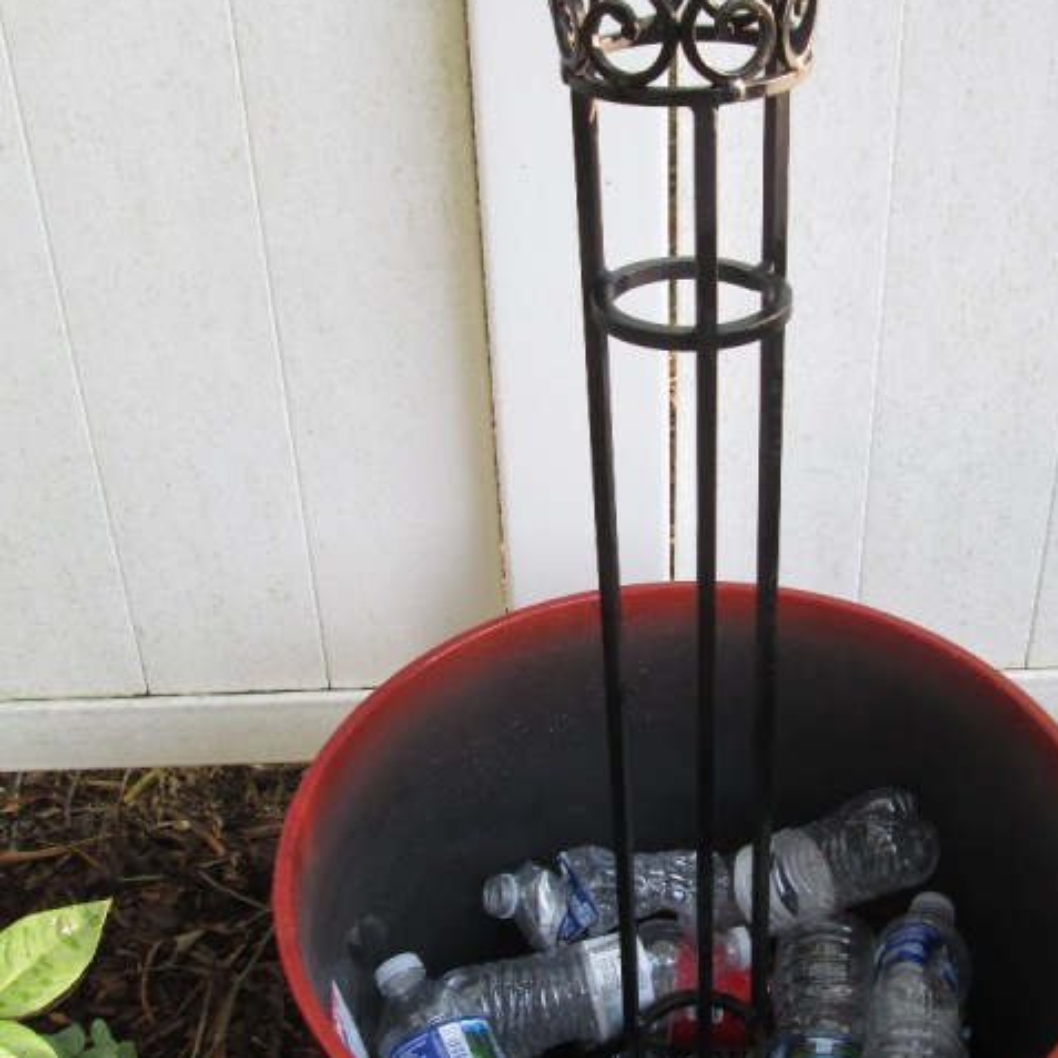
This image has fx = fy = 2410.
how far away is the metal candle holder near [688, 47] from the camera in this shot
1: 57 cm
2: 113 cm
2
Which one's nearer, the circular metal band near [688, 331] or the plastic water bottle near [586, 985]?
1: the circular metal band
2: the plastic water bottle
1
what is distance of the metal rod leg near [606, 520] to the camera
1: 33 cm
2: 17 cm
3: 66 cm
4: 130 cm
4
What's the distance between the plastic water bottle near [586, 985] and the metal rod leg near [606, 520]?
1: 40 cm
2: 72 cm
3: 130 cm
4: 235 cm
1
